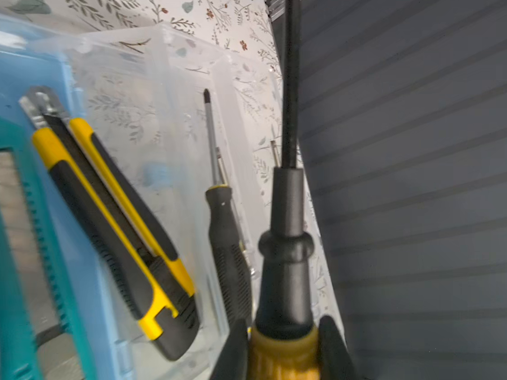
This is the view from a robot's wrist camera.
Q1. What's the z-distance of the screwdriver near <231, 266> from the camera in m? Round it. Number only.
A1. 0.18

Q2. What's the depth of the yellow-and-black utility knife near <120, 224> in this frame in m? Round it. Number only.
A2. 0.18

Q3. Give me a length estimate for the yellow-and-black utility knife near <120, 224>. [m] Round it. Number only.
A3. 0.16

